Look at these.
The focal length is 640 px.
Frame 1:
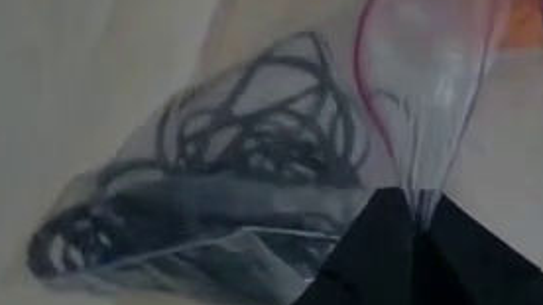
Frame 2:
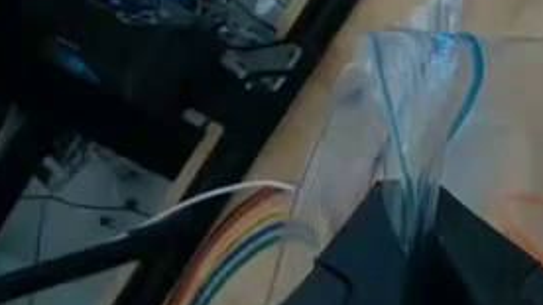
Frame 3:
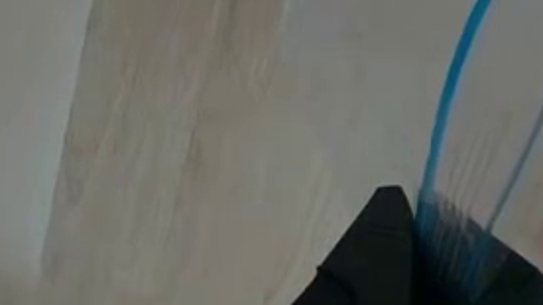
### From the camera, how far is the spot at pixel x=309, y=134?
0.238 metres

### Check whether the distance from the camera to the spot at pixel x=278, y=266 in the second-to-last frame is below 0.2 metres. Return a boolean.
False

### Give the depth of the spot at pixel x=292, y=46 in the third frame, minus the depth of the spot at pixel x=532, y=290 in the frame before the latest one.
0.161 metres

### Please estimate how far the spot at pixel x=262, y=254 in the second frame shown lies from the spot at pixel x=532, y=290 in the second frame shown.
0.473 metres

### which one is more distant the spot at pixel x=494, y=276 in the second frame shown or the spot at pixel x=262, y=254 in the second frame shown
The spot at pixel x=262, y=254 in the second frame shown

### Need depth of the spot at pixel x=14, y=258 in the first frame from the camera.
0.275 metres

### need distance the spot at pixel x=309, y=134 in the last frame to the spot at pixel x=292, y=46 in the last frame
0.034 metres

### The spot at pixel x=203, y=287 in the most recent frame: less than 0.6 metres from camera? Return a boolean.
True

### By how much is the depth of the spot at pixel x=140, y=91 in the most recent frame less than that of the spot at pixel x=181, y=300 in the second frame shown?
0.396 metres

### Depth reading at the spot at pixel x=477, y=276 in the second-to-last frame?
0.070 metres

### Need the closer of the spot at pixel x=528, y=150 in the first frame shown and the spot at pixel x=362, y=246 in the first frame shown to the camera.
The spot at pixel x=362, y=246 in the first frame shown

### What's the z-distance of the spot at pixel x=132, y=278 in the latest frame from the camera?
0.256 metres

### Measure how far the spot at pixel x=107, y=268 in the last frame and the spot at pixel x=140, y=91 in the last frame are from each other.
0.071 metres

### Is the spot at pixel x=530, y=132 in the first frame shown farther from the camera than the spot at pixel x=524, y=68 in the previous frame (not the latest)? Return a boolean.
False

